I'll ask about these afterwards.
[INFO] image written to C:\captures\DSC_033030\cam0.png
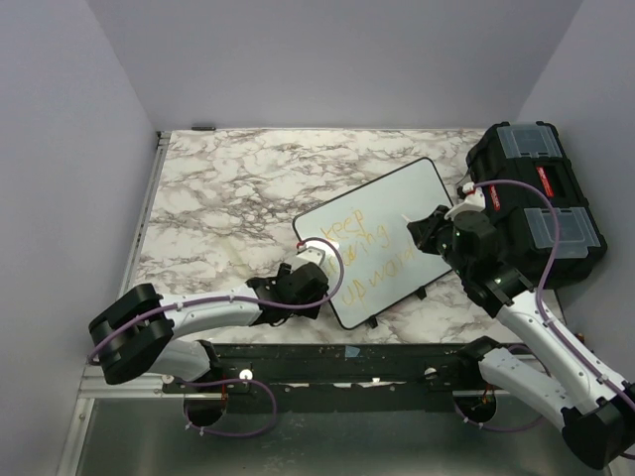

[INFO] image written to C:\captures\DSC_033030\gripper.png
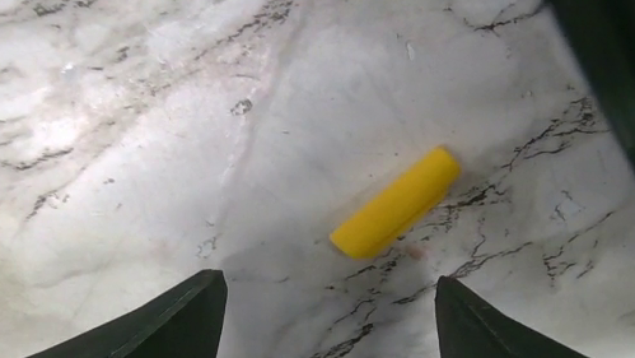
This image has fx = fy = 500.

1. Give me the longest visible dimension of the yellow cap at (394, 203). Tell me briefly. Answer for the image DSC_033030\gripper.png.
Probably 4.4 centimetres.
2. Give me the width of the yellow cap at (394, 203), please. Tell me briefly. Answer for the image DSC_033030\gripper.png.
Somewhere near 1.4 centimetres.
